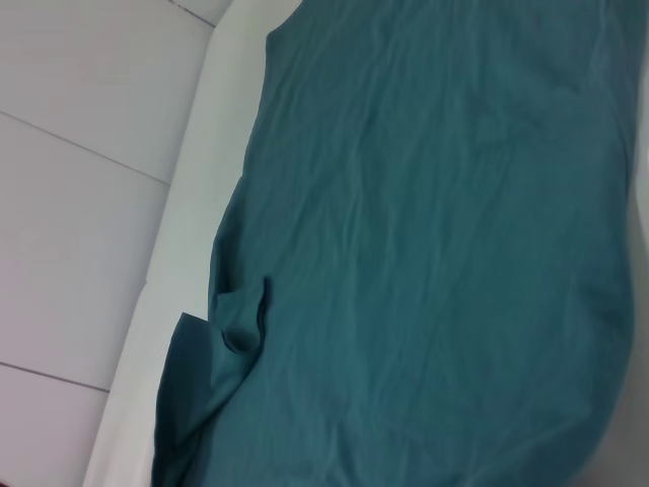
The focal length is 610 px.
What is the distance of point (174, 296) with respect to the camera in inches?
33.59

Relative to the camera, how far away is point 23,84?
1046 mm

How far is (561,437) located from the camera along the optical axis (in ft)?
1.001

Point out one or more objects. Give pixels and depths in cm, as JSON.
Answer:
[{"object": "tiled floor", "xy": [71, 203], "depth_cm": 104.3}]

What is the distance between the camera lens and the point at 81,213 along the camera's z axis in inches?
41.35

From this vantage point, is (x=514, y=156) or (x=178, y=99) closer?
(x=514, y=156)

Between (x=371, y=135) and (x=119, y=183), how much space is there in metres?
0.704

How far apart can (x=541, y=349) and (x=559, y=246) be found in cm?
5.9

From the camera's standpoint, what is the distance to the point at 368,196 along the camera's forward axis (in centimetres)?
51.2

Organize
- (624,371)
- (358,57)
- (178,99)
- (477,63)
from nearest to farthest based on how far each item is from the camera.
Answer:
1. (624,371)
2. (477,63)
3. (358,57)
4. (178,99)

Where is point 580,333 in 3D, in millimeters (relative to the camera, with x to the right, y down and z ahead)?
(129, 44, 319)

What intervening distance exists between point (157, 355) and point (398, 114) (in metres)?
0.487

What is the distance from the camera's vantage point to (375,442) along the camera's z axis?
41.1 centimetres

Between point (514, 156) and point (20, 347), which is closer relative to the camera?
point (514, 156)

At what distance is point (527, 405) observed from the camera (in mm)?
326

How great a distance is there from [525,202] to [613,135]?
6.0 cm

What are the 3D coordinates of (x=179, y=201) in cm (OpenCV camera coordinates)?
(-25.4, -7.7, 104.0)

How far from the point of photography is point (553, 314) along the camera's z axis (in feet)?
1.094
